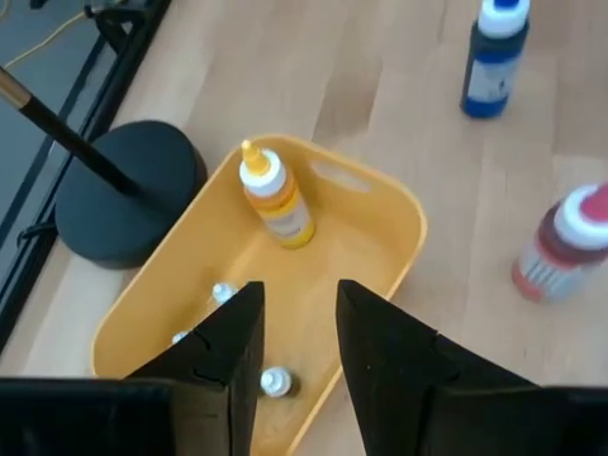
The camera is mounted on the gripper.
the orange-topped bottle at (274,204) how wide
Give it in millimetres.
33mm wide.

Need depth of the orange-topped bottle at (274,204) from the camera. Give it in millimetres.
Estimated at 268mm.

